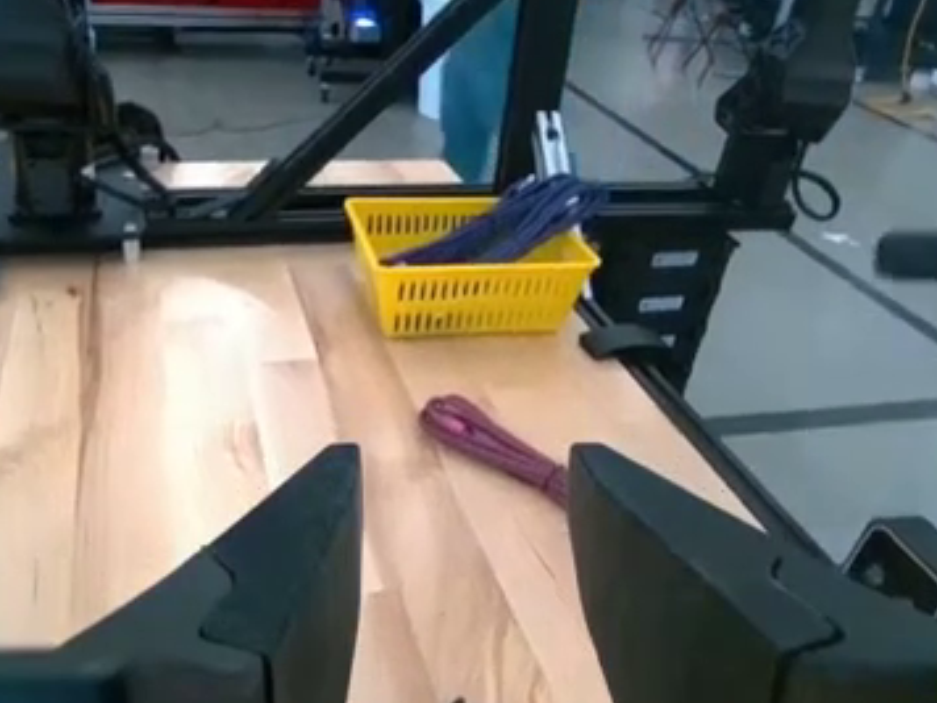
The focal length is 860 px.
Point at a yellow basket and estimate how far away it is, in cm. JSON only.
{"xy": [511, 296], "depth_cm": 56.1}
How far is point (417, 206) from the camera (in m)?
0.633
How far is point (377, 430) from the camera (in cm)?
48.2
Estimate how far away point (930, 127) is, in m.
4.176
